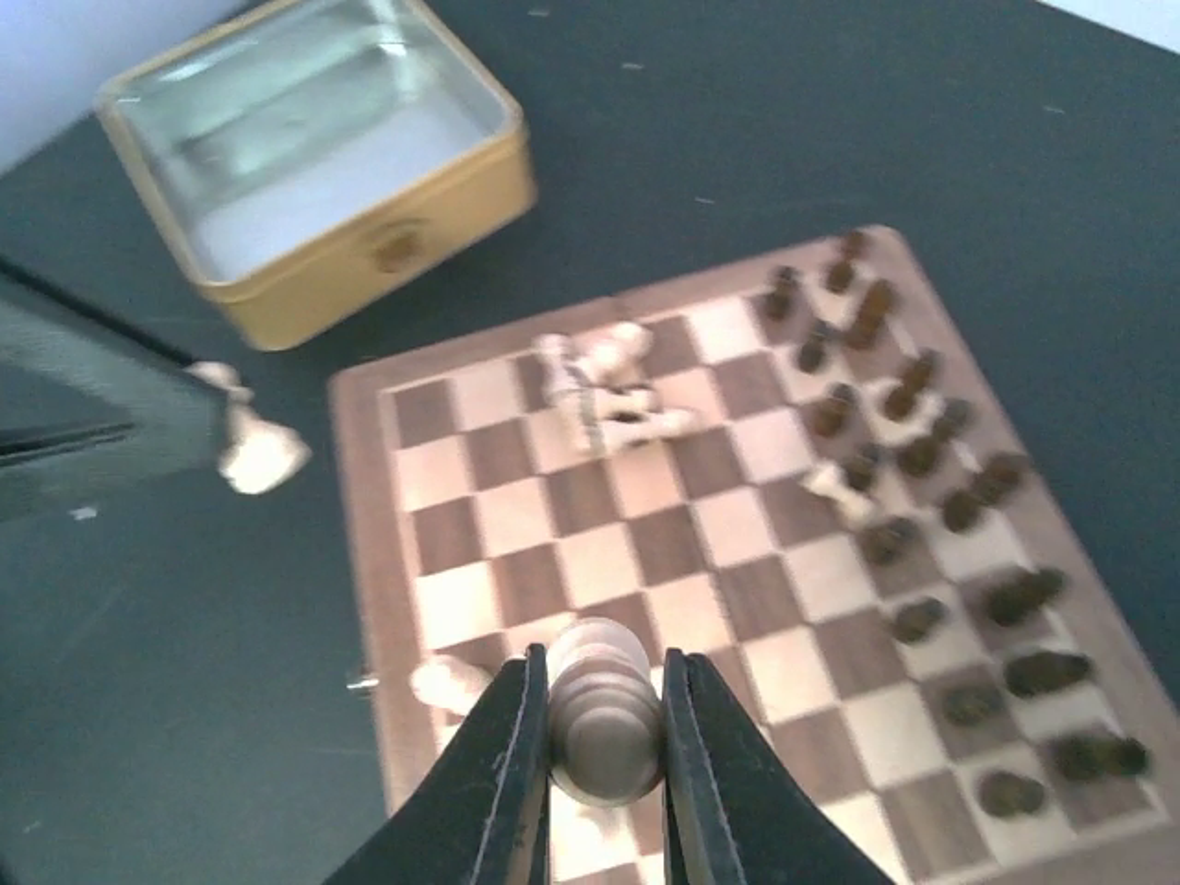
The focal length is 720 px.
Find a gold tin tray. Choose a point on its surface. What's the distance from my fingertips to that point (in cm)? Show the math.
Where the fingertips would meet: at (603, 695), depth ≈ 9.6 cm
Gold tin tray: at (318, 148), depth ≈ 45.1 cm
Ahead = object depth - fingertip depth = 45.1 - 9.6 = 35.5 cm
Right of the fingertips ≈ -16.9 cm
Down from the fingertips ≈ -22.0 cm
Total distance = sqrt(ahead^2 + right^2 + down^2) = sqrt(35.5^2 + (-16.9)^2 + (-22.0)^2) = 45.1 cm
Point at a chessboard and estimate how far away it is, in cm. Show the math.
Location: (493, 535)
Edges: (366, 646), (1080, 547)
Apparent size = sqrt((1080 - 366)^2 + (646 - 547)^2) = 721 px
Actual size ≈ 29.0 cm
Distance = focal length * actual size / apparent size = 720 * 29.0 / 721 = 29.0 cm
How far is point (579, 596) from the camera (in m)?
0.293
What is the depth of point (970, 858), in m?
0.244
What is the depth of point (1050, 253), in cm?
37.1
